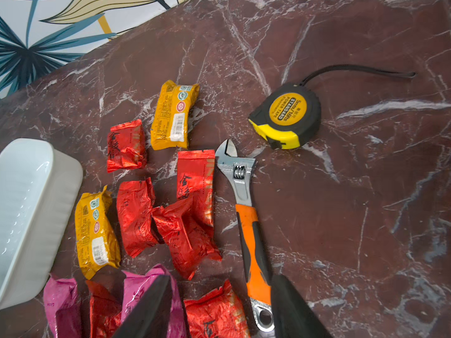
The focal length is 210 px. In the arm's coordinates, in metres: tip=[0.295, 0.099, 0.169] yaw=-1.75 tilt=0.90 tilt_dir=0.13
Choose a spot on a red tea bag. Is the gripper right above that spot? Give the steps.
Red tea bag: pixel (217, 317)
Spot straight below the gripper: (267, 269)
Gap right in the picture ≈ -0.053 m
Gap up in the picture ≈ -0.044 m
Picture right, in the arm's axes = (cos(yaw), sin(yaw)) = (cos(-1.75), sin(-1.75)) = (-0.178, -0.984)
Picture up, in the arm's axes = (-sin(yaw), cos(yaw)) = (0.984, -0.178)
Move = gap right × picture right + gap up × picture up = -0.053 × (-0.178, -0.984) + (-0.044) × (0.984, -0.178) = (-0.034, 0.060) m
Target = tip + move = (0.295, 0.099) + (-0.034, 0.060) = (0.261, 0.159) m
Length of the move = √((-0.034)² + 0.060²) = 0.069 m
Lined up (within 0.02 m)? 0.069 ≥ 0.02, so no
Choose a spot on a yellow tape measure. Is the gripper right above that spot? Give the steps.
Yellow tape measure: pixel (286, 114)
Spot straight below the gripper: (267, 269)
Gap right in the picture ≈ 0.036 m
Gap up in the picture ≈ 0.152 m
Picture right, in the arm's axes = (cos(yaw), sin(yaw)) = (cos(-1.75), sin(-1.75)) = (-0.178, -0.984)
Picture up, in the arm's axes = (-sin(yaw), cos(yaw)) = (0.984, -0.178)
Move = gap right × picture right + gap up × picture up = 0.036 × (-0.178, -0.984) + 0.152 × (0.984, -0.178) = (0.143, -0.062) m
Target = tip + move = (0.295, 0.099) + (0.143, -0.062) = (0.438, 0.037) m
Length of the move = √(0.143² + (-0.062)²) = 0.156 m
Lined up (within 0.02 m)? 0.156 ≥ 0.02, so no
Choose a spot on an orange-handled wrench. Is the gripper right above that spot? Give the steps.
Orange-handled wrench: pixel (245, 208)
Spot straight below the gripper: (267, 269)
Gap right in the picture ≈ -0.021 m
Gap up in the picture ≈ 0.060 m
Picture right, in the arm's axes = (cos(yaw), sin(yaw)) = (cos(-1.75), sin(-1.75)) = (-0.178, -0.984)
Picture up, in the arm's axes = (-sin(yaw), cos(yaw)) = (0.984, -0.178)
Move = gap right × picture right + gap up × picture up = -0.021 × (-0.178, -0.984) + 0.060 × (0.984, -0.178) = (0.063, 0.010) m
Target = tip + move = (0.295, 0.099) + (0.063, 0.010) = (0.358, 0.109) m
Length of the move = √(0.063² + 0.010²) = 0.064 m
Lined up (within 0.02 m)? 0.064 ≥ 0.02, so no
